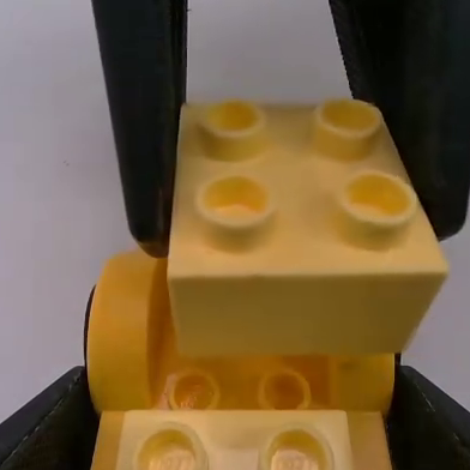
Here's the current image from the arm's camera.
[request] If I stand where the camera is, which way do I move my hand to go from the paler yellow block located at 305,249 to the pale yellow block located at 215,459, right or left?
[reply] Left
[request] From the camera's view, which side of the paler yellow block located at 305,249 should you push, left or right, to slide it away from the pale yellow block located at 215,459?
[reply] Left
